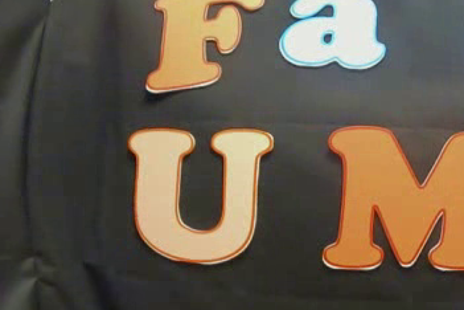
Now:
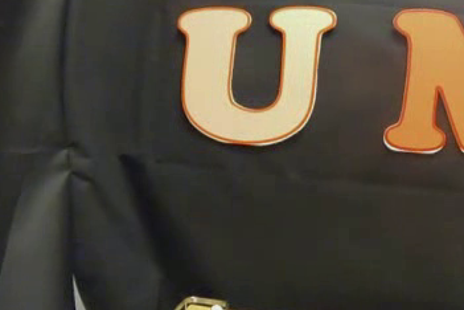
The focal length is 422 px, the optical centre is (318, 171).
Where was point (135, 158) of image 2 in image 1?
[97, 267]
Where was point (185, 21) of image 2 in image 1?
[135, 142]
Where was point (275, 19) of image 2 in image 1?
[216, 142]
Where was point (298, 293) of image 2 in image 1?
out of view
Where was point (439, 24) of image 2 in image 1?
[374, 141]
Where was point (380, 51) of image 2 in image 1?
[317, 171]
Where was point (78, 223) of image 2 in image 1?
out of view
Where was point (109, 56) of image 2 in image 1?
[69, 168]
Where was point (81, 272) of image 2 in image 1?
out of view
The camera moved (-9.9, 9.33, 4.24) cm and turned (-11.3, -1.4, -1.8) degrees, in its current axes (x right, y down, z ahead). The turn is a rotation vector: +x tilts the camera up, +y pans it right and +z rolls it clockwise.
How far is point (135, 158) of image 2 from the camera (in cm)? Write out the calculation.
Match in image 1: (97, 267)
Lens distortion: too large to triangulate
Depth ≈ 87.1 cm
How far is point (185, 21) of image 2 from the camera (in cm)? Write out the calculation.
Match in image 1: (135, 142)
Lens distortion: too large to triangulate
Depth ≈ 80.9 cm
